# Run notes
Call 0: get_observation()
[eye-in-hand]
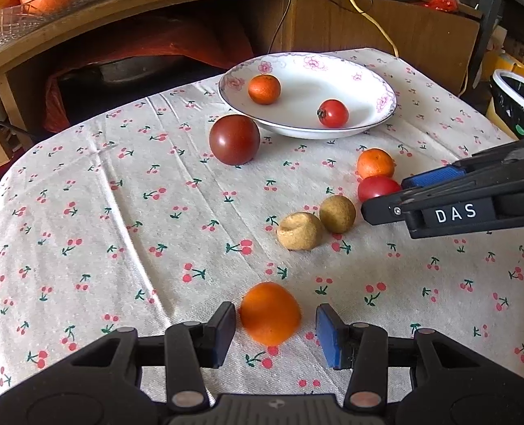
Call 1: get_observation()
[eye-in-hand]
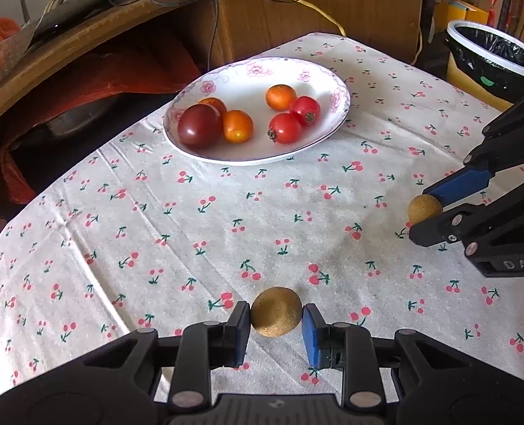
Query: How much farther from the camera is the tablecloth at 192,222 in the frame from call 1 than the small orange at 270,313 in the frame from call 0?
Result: 10.0 centimetres
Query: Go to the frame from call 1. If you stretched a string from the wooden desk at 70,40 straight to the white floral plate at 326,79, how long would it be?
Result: 28.6 centimetres
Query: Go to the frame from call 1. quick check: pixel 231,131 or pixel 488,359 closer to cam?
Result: pixel 488,359
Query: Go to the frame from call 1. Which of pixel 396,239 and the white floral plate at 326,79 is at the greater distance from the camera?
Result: the white floral plate at 326,79
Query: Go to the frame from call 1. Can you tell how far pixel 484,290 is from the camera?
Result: 17.0 centimetres
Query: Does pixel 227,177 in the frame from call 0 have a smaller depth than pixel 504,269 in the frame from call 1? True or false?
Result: false
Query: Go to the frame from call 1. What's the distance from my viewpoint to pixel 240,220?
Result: 23.8 centimetres
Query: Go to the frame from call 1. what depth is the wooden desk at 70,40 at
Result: 24.1 centimetres
